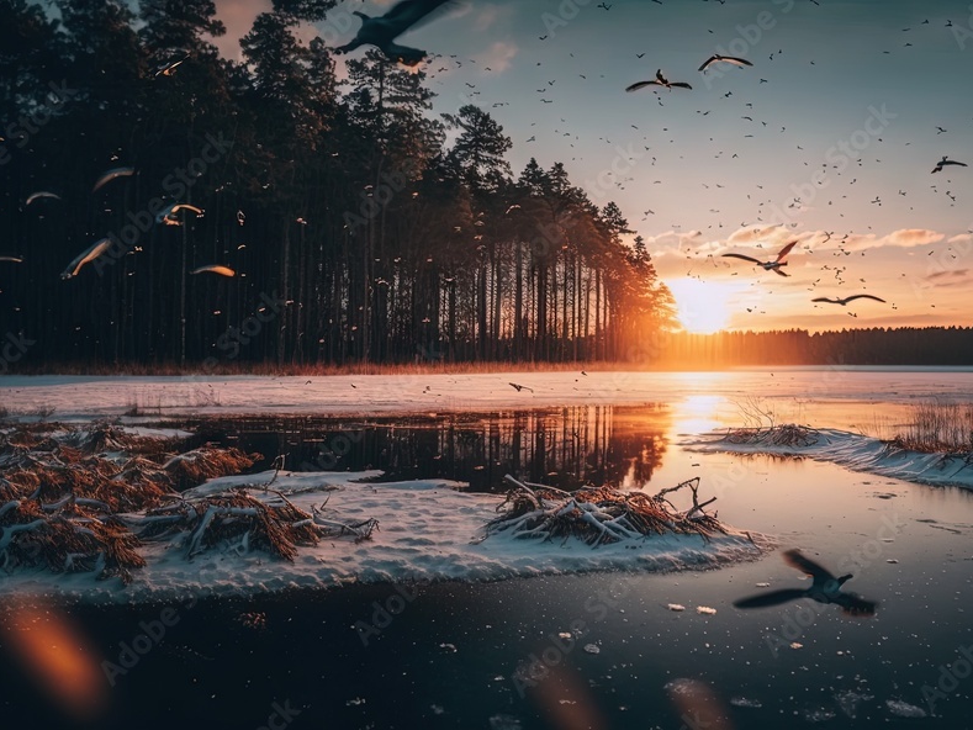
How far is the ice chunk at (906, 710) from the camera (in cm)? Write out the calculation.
Edge pixels: (886, 703), (927, 715)
True size ~ 23.5 cm
Size in the image = sqrt((927 - 886)**2 + (715 - 703)**2) = 43 px
Focal length ~ 700 px
Depth = focal length * true size / size in the image = 700 * 23.5 / 43 = 382.6 cm
